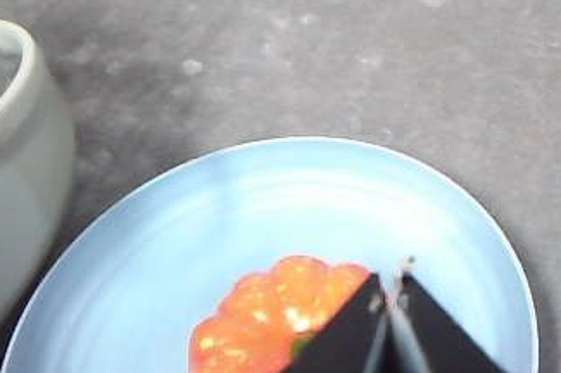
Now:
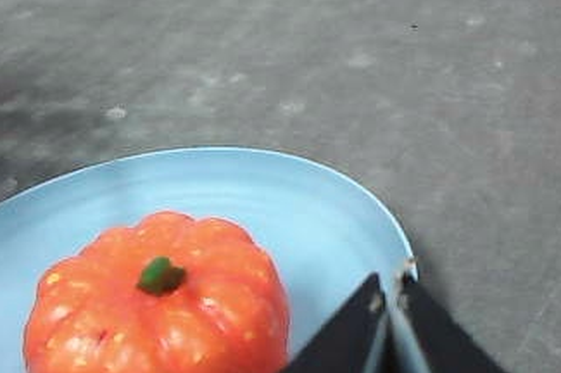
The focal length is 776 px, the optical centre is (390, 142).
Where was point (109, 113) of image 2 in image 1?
[185, 66]
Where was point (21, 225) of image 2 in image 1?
[134, 223]
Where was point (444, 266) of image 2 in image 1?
[544, 268]
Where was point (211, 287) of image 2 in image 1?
hidden
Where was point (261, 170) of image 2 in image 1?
[359, 160]
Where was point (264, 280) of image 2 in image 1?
hidden
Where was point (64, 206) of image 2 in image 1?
[171, 200]
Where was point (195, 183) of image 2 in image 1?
[293, 171]
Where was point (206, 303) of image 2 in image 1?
out of view
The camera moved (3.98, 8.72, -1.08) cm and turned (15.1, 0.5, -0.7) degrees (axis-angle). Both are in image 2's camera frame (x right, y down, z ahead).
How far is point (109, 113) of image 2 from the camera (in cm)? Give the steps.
Match in image 1: (185, 66)
Lens distortion: small
Corrected for the turn = (185, 66) rotated by (-15.1, -0.5, 0.7) degrees = (176, 269)
Disparity in y = 269 - 113 = 156 px
Pixels from centre = 269 - 142 = 127 px
Depth = (focal length * move down - pixels from centre * move ahead) / disparity = (776 * 8.72 - 127 * (-1.08)) / 156 = (6766.72 - (-137.16)) / 156 = 6903.88 / 156 = 44.3 cm
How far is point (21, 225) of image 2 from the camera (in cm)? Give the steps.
Match in image 1: (134, 223)
Lens distortion: small
Corrected for the turn = (134, 223) rotated by (-15.1, -0.5, 0.7) degrees = (107, 438)
Disparity in y = 438 - 225 = 213 px
Pixels from centre = 438 - 142 = 296 px
Depth = (focal length * move down - pixels from centre * move ahead) / disparity = (776 * 8.72 - 296 * (-1.08)) / 213 = (6766.72 - (-319.68)) / 213 = 7086.4 / 213 = 33.3 cm
